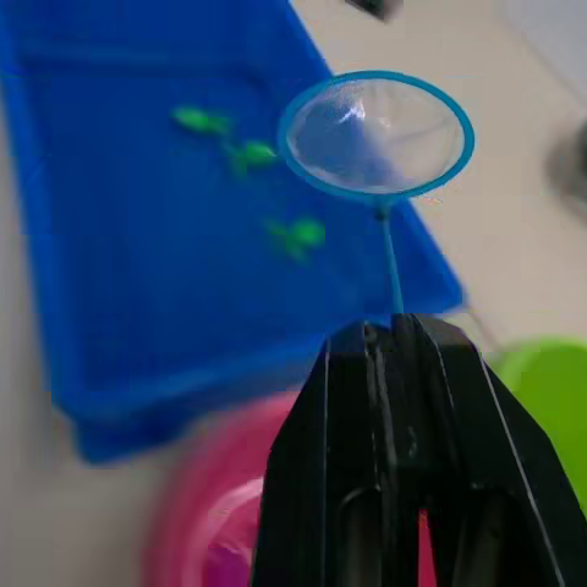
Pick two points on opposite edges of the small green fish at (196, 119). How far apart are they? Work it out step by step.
Real size ≈ 3.9 cm
Edge pixels: (173, 113), (228, 129)
Size in the image = sqrt((228 - 173)^2 + (129 - 113)^2) = 57 px
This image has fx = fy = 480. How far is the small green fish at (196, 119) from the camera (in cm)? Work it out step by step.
Depth = focal length * real size / size in the image = 480 * 3.9 / 57 = 32.8 cm
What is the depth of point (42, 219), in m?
0.193
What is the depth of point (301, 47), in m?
0.337
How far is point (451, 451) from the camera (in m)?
0.061
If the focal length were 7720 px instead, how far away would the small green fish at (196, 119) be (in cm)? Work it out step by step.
Depth = focal length * real size / size in the image = 7720 * 3.9 / 57 = 528.2 cm
